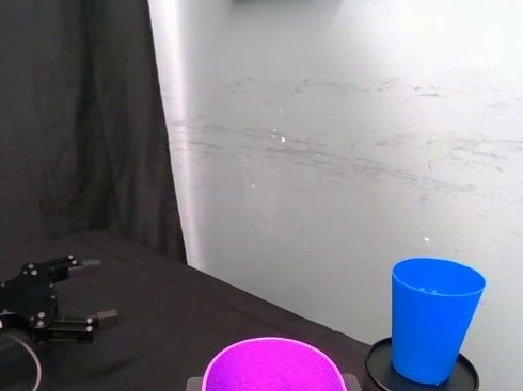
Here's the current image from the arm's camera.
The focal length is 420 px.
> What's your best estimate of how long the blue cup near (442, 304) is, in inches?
3.7 in.
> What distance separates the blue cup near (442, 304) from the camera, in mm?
277 mm.
